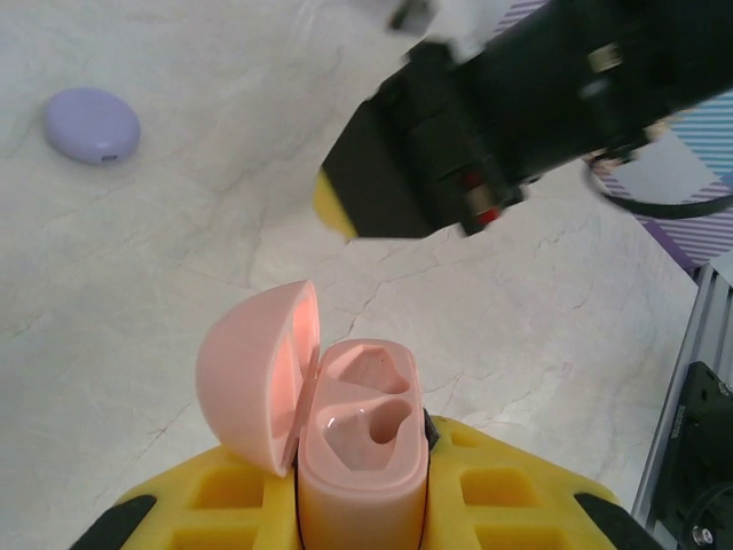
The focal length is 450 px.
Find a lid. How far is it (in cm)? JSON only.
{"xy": [258, 355], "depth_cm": 6.4}
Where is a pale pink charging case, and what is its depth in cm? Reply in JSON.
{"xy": [349, 406], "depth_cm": 7.6}
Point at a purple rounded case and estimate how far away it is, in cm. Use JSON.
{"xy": [93, 126], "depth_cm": 25.8}
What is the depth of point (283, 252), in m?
0.297
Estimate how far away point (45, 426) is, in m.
0.196
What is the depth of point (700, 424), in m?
0.390
